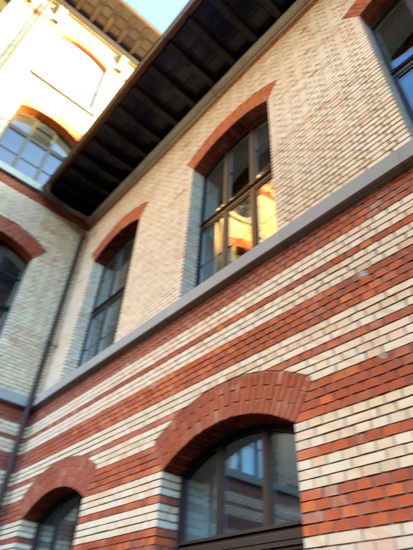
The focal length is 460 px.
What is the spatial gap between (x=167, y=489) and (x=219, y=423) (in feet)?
3.12

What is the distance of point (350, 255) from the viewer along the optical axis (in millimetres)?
3896

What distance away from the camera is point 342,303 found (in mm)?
3723

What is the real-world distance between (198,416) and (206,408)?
0.15m

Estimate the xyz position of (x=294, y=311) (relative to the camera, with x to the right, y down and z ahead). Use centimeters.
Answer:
(80, 38, 411)

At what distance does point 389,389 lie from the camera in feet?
9.99

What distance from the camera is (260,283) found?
4.69 metres

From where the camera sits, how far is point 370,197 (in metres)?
4.03

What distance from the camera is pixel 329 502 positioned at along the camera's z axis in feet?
9.79

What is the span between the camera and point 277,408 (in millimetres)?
3709

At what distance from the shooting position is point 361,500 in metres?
2.83

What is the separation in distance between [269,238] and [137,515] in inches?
119

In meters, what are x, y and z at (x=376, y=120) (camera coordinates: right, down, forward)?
(1.66, -1.45, 4.45)

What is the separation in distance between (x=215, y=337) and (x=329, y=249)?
1.52 metres

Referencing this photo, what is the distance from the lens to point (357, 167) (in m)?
4.39

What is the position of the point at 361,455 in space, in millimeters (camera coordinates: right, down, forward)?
(1006, 1202, 2967)
